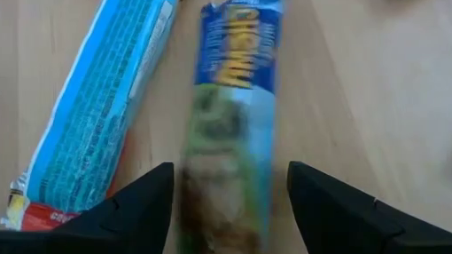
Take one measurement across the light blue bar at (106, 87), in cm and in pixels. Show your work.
True size: about 2.8 cm
Edges: (70, 73), (139, 100)
Size in the image = sqrt((139 - 70)^2 + (100 - 73)^2) = 74 px
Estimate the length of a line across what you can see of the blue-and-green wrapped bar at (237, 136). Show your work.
True size: about 3.1 cm
Edges: (187, 134), (273, 138)
Size in the image = sqrt((273 - 187)^2 + (138 - 134)^2) = 86 px
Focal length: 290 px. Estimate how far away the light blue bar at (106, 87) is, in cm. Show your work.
Distance = focal length * true size / size in the image = 290 * 2.8 / 74 = 11.0 cm
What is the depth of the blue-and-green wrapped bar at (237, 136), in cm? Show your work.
Distance = focal length * true size / size in the image = 290 * 3.1 / 86 = 10.5 cm
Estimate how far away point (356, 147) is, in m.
0.110
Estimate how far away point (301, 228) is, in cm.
9.1
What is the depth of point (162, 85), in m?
0.126
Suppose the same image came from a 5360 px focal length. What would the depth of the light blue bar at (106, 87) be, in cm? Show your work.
Distance = focal length * true size / size in the image = 5360 * 2.8 / 74 = 202.8 cm
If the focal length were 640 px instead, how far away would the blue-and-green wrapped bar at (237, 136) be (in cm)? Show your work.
Distance = focal length * true size / size in the image = 640 * 3.1 / 86 = 23.1 cm
